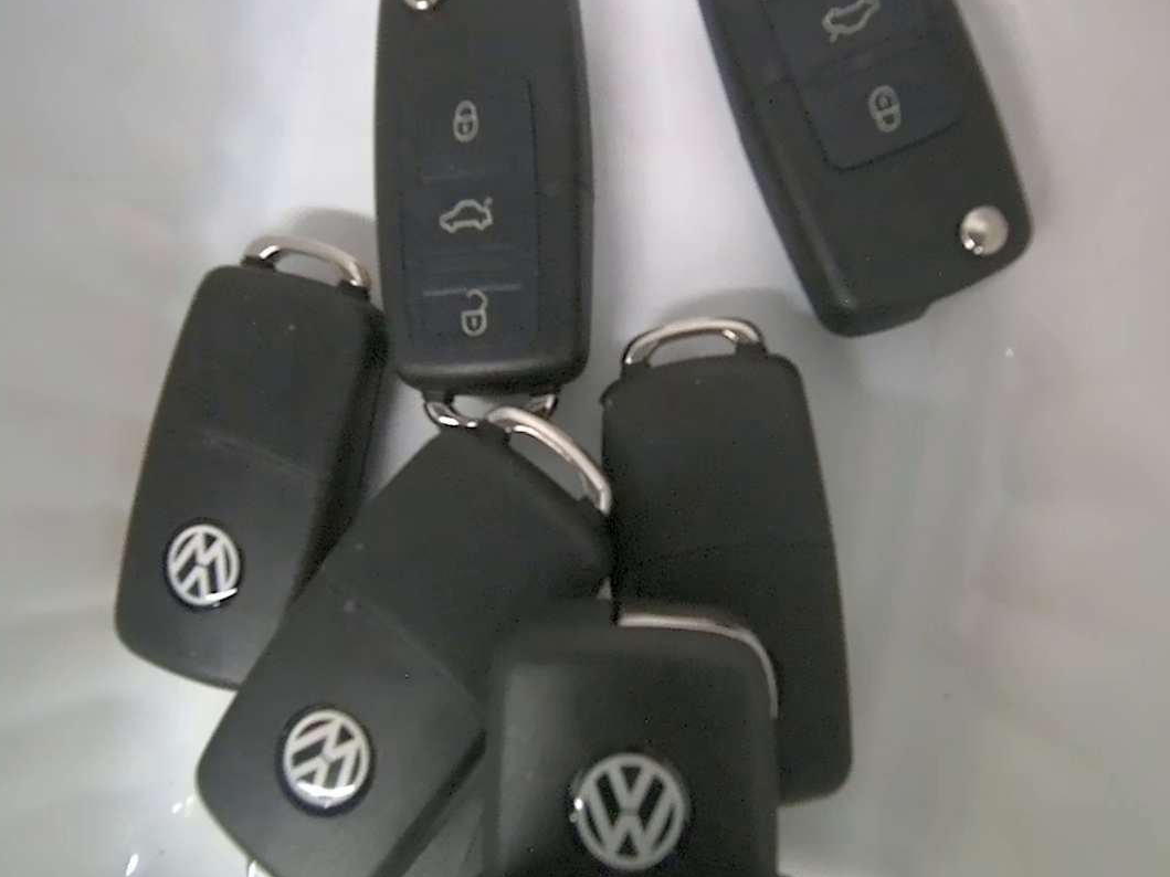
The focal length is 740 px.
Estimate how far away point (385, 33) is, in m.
0.115
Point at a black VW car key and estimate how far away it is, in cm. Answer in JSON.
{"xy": [634, 853], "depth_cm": 7.7}
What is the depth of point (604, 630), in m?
0.080
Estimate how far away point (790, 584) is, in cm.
10.6
